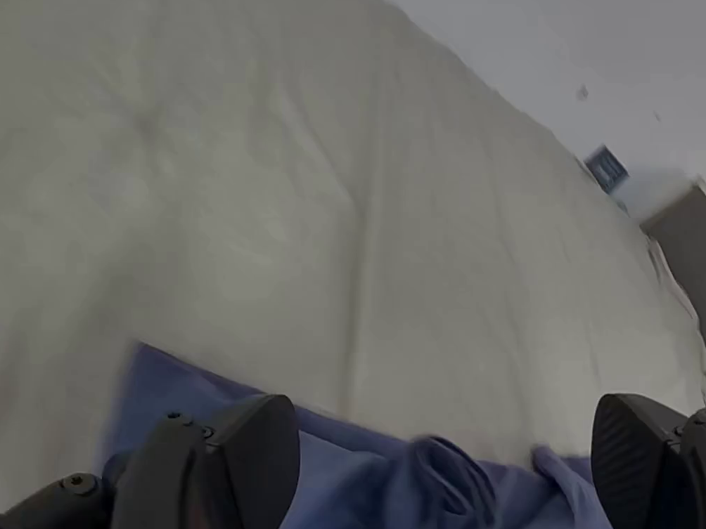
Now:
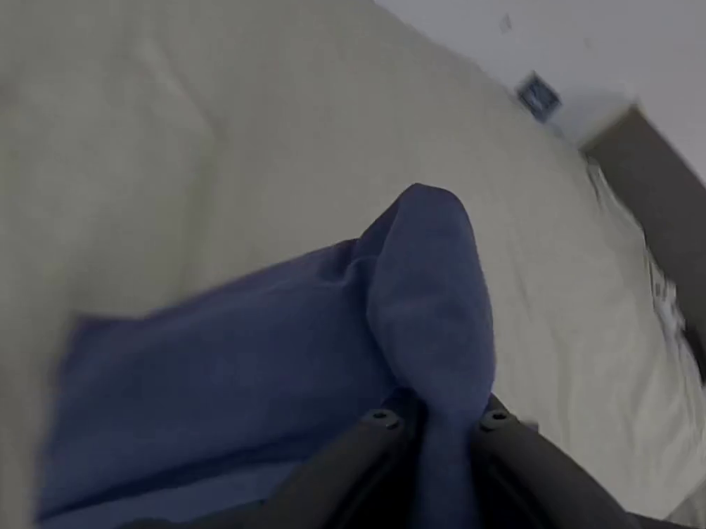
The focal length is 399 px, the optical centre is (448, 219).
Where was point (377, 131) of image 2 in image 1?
[482, 208]
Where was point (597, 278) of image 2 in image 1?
[654, 359]
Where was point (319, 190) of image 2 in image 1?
[441, 266]
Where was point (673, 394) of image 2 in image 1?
out of view
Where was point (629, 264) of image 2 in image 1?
[681, 346]
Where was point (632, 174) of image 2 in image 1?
[690, 256]
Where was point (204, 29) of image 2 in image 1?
[335, 91]
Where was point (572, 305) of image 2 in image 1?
[634, 385]
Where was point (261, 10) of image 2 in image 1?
[378, 75]
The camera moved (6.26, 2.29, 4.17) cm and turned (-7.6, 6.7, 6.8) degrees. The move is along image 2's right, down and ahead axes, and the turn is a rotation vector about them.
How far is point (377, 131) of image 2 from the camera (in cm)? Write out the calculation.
Match in image 1: (482, 208)
Lens distortion: small
With the camera's turn undone = (482, 208) rotated by (7.6, -6.7, -6.8) degrees = (431, 153)
Shift in x = 431 - 377 = 54 px
Pixels from centre = 431 - 448 = -17 px
Depth = (focal length × move right - pixels from centre × move ahead) / shift = (399 × 6.26 - (-17) × 4.17) / 54 = (2497.74 - (-70.89)) / 54 = 2568.63 / 54 = 47.6 cm
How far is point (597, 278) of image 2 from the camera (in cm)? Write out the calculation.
Match in image 1: (654, 359)
Lens distortion: too large to triangulate
Estimated depth ≈ 70.6 cm
